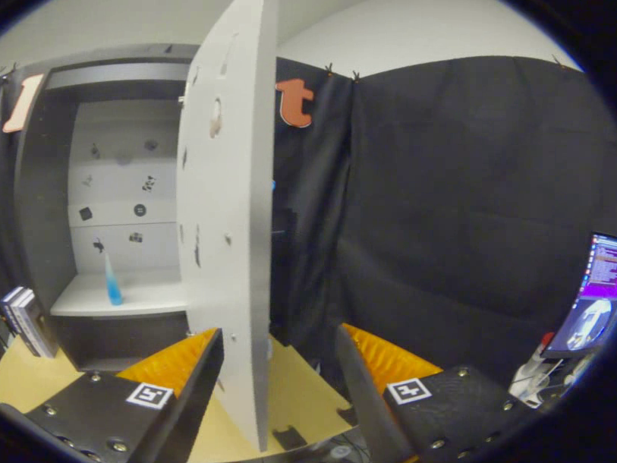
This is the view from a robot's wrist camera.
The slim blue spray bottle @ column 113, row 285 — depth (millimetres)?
407 mm from the camera.
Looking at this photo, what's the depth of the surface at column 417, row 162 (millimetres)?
It's about 770 mm away.
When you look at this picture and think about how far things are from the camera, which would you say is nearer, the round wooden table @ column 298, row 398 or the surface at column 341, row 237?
The round wooden table @ column 298, row 398.
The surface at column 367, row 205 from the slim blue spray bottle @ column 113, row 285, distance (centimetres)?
They're about 88.9 cm apart.
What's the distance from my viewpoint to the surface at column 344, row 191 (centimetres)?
About 103.4 cm.
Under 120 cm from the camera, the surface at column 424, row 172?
yes
